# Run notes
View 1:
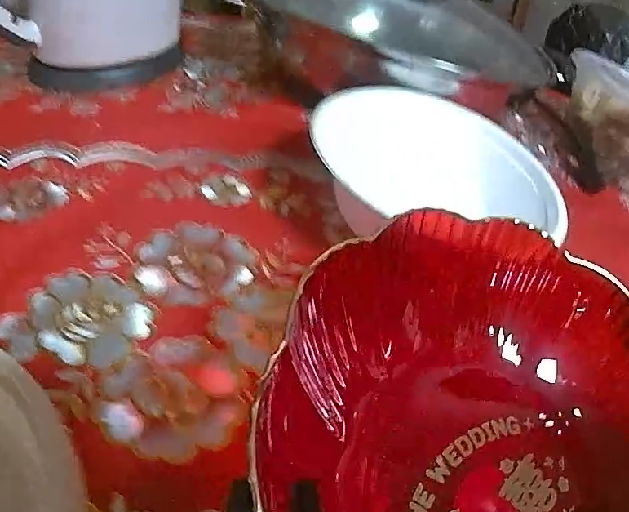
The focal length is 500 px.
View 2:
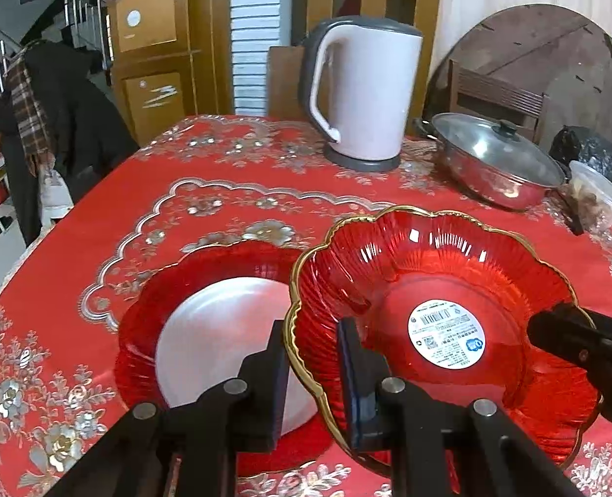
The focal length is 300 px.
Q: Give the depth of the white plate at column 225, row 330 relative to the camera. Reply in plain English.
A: The camera is 21 cm from the white plate at column 225, row 330.
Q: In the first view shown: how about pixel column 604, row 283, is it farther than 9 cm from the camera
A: yep
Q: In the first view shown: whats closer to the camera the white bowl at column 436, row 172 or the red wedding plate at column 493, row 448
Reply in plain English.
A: The red wedding plate, by the look of it.
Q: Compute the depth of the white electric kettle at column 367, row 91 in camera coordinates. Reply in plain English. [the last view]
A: Close to 38 cm.
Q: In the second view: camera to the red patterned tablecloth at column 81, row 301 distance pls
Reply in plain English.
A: About 26 cm from the camera.
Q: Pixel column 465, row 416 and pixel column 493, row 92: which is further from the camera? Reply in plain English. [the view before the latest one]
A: Pixel column 493, row 92 is further.
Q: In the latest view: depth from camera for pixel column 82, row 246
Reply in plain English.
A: Approximately 32 cm.
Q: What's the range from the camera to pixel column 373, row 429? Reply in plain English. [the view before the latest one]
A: Somewhere near 16 cm.
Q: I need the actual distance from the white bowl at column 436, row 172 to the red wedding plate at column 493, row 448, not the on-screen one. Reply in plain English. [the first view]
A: 19 cm or so.
